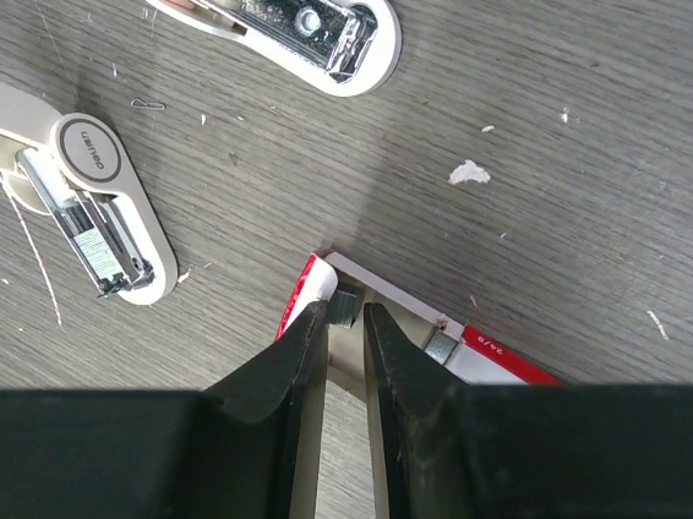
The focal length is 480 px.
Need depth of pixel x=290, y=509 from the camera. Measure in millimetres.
75 mm from the camera.
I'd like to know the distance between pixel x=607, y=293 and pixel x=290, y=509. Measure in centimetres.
I'd say 10 cm.
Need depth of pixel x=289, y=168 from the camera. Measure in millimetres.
Its depth is about 146 mm.
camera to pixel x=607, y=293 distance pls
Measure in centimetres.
Approximately 13 cm.
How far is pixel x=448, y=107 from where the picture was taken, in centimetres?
It's 13 cm away.
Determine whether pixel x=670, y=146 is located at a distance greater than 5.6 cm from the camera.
yes
